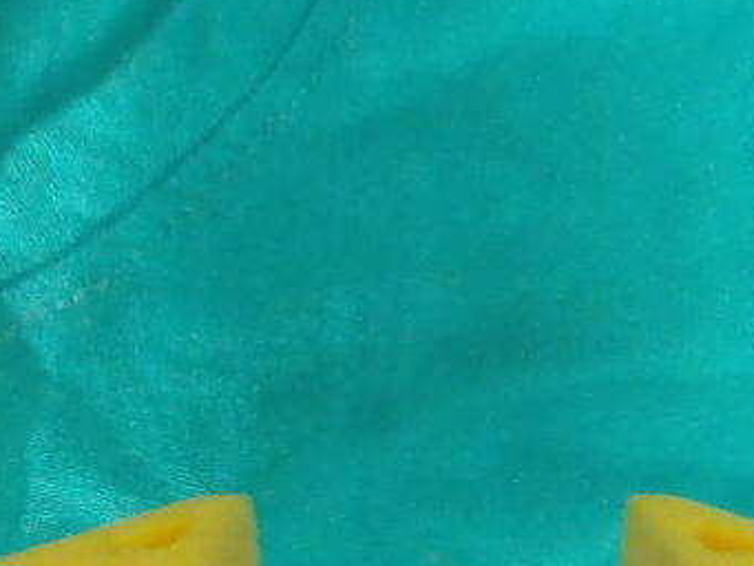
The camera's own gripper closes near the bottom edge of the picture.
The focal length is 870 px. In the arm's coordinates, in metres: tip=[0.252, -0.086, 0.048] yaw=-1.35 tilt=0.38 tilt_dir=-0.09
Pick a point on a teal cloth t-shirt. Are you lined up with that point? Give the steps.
Teal cloth t-shirt: at (319, 111)
Spot straight below the gripper: (411, 444)
Offset right in the image ~ -0.012 m
Offset up in the image ~ 0.048 m
Image right, in the arm's axes = (cos(yaw), sin(yaw)) = (cos(-1.35), sin(-1.35)) = (0.219, -0.976)
Image up, in the arm's axes = (-sin(yaw), cos(yaw)) = (0.976, 0.219)
Move = offset right * image right + offset up * image up = -0.012 * (0.219, -0.976) + 0.048 * (0.976, 0.219) = (0.044, 0.022) m
Goal = tip + move = (0.252, -0.086) + (0.044, 0.022) = (0.296, -0.064) m
Length of the move = sqrt(0.044**2 + 0.022**2) = 0.049 m
Lined up (within 0.02 m)? 0.049 >= 0.02, so no
